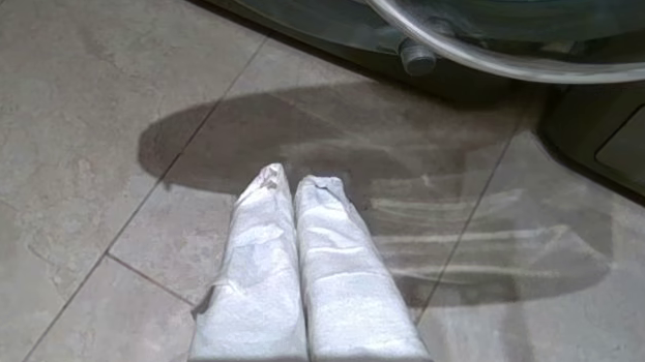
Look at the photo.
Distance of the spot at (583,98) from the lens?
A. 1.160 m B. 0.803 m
B.

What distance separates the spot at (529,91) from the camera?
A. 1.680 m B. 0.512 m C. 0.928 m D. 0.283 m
C.

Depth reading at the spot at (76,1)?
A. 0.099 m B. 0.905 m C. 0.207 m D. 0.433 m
B.

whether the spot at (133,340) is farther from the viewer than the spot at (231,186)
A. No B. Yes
A.

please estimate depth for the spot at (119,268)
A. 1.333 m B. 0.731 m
B.

